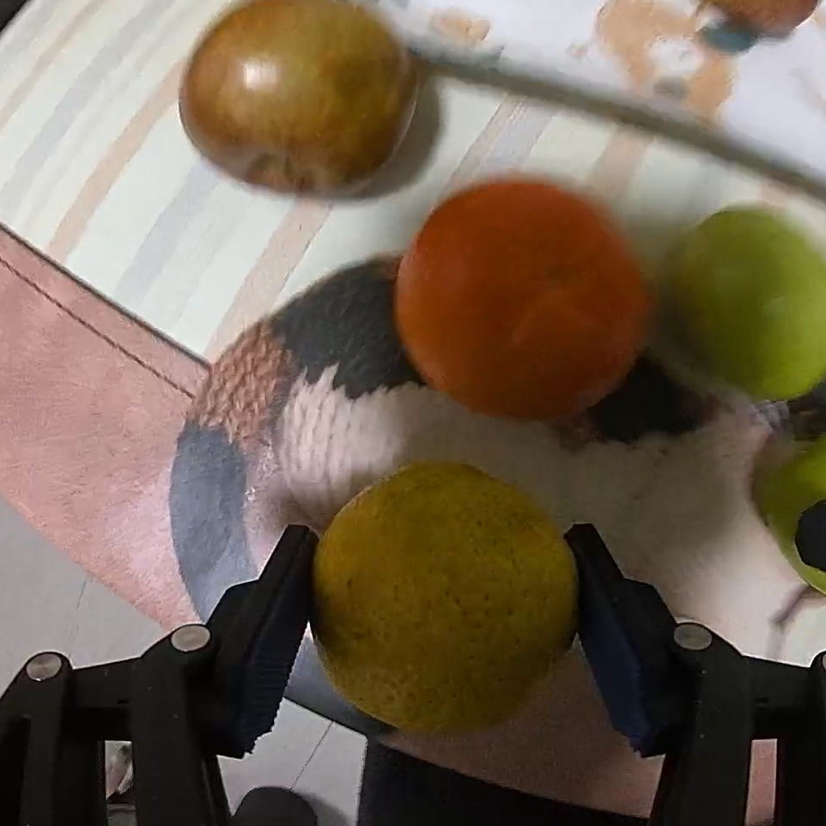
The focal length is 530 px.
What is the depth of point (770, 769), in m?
0.159
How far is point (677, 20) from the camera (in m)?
0.165
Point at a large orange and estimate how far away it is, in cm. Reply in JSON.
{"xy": [519, 297], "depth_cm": 11.1}
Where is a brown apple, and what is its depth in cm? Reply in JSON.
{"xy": [296, 93], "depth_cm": 10.4}
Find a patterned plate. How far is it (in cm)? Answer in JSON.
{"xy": [615, 44], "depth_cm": 16.1}
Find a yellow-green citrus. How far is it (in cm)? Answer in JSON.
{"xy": [442, 595], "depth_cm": 8.5}
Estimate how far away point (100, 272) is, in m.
0.153
